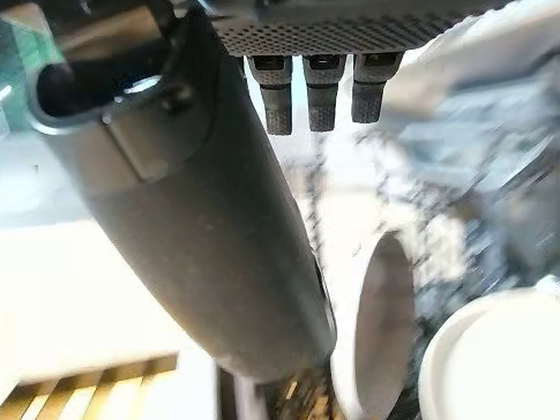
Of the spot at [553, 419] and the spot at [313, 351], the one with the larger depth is the spot at [553, 419].
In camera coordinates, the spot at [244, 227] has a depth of 64mm.
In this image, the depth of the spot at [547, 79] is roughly 218mm.
